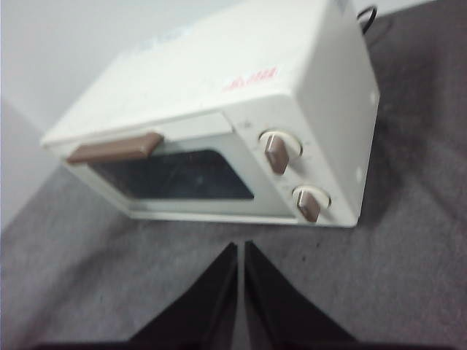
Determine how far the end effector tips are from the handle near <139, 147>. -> 212 millimetres
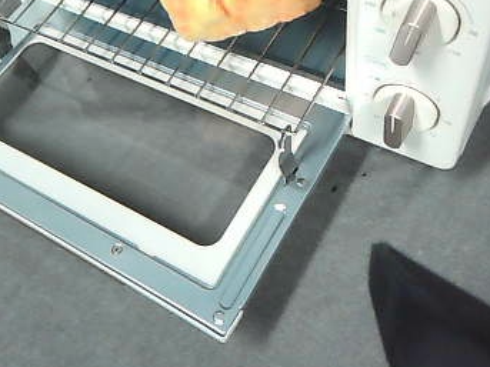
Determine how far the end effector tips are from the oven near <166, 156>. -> 356 millimetres
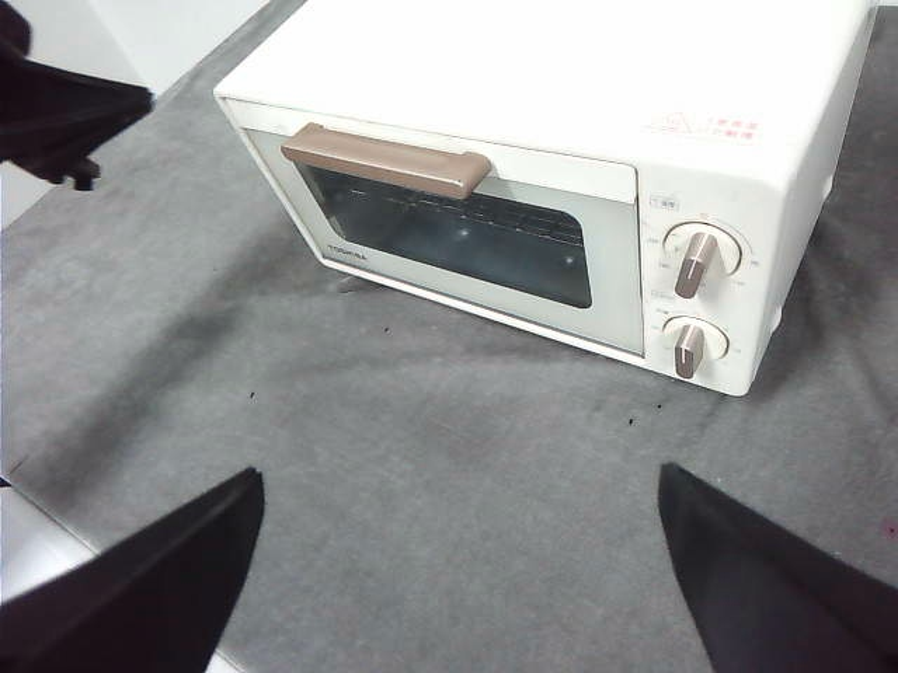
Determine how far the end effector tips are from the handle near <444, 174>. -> 241 millimetres
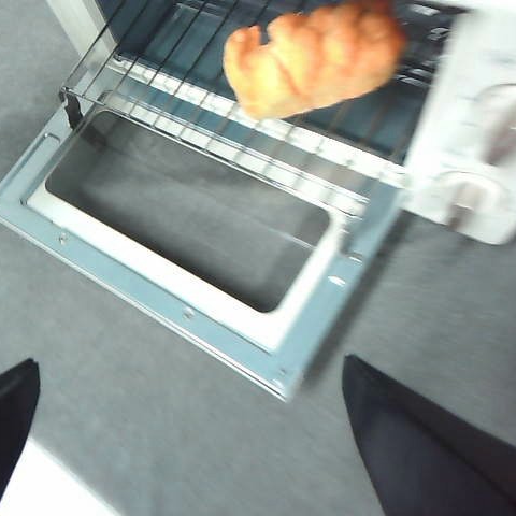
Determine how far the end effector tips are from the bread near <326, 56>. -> 249 millimetres
